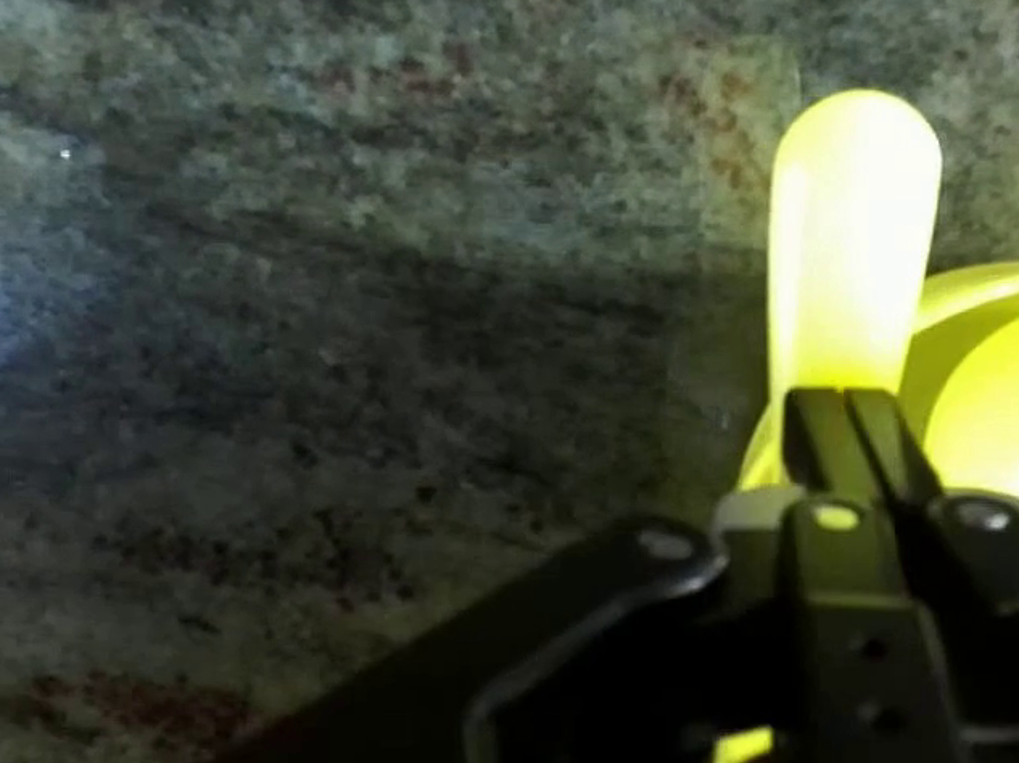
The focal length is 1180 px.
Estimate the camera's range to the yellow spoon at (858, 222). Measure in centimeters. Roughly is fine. 16cm
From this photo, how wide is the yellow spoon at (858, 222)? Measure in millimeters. 22mm
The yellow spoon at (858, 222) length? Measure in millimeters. 41mm
